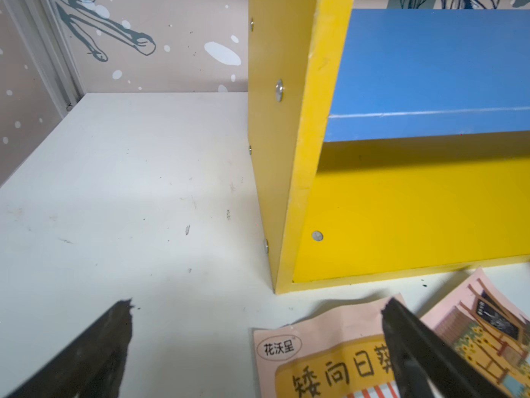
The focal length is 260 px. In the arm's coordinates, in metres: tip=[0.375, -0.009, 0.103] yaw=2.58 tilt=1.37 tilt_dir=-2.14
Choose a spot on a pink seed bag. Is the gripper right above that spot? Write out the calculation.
Pink seed bag: pixel (322, 352)
Going straight down, the gripper lands at: (253, 384)
Error right in the image ≈ 0.043 m
Error up in the image ≈ 0.014 m
Image right, in the arm's axes = (cos(yaw), sin(yaw)) = (cos(2.58), sin(2.58)) = (-0.846, 0.533)
Image up, in the arm's axes = (-sin(yaw), cos(yaw)) = (-0.533, -0.846)
Move = error right × image right + error up × image up = 0.043 × (-0.846, 0.533) + 0.014 × (-0.533, -0.846) = (-0.044, 0.011) m
Target = tip + move = (0.375, -0.009) + (-0.044, 0.011) = (0.331, 0.002) m
Distance to move = √((-0.044)² + 0.011²) = 0.045 m
Lined up (within 0.02 m)? 0.045 ≥ 0.02, so no
